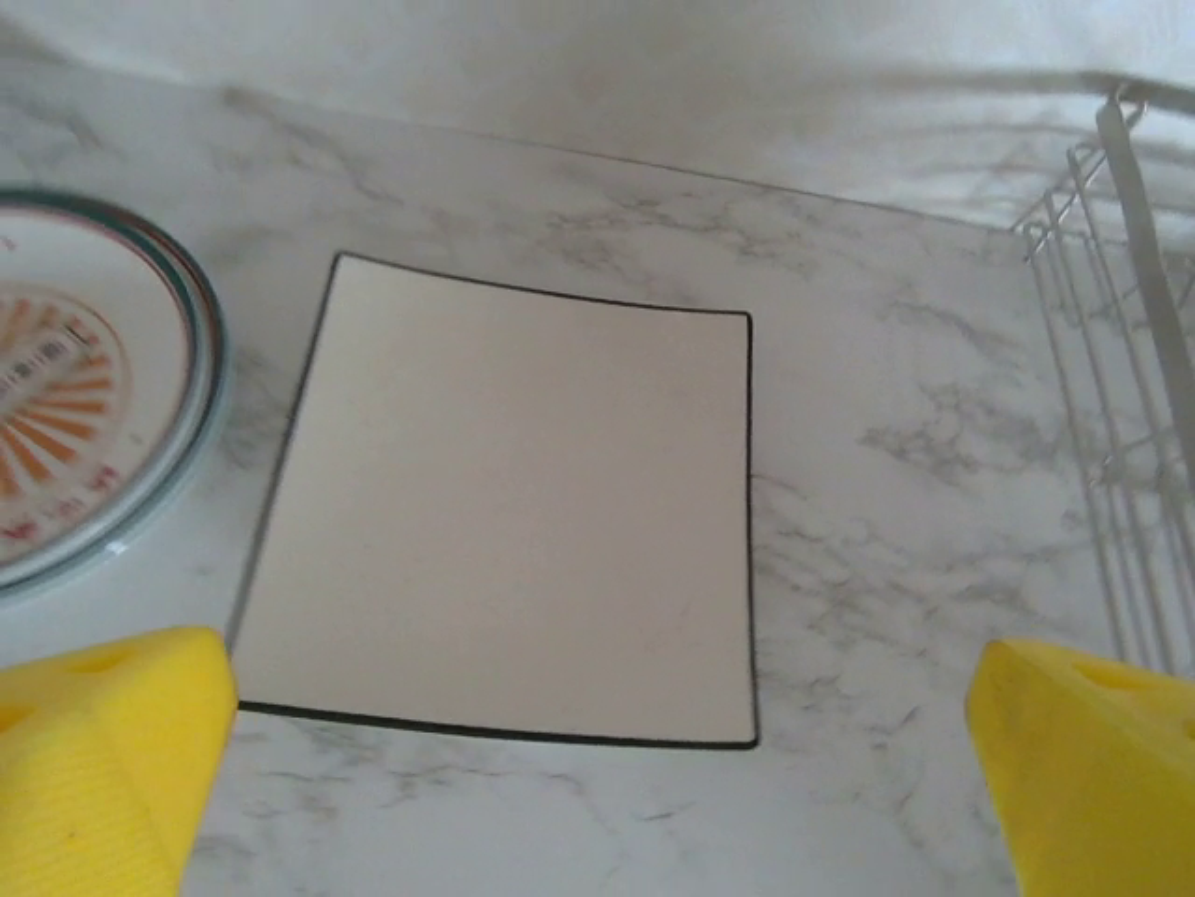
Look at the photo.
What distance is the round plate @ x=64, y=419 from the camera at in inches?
11.8 inches

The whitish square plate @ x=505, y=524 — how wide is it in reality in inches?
8.9 inches

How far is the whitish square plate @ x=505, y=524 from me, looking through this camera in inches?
13.4 inches

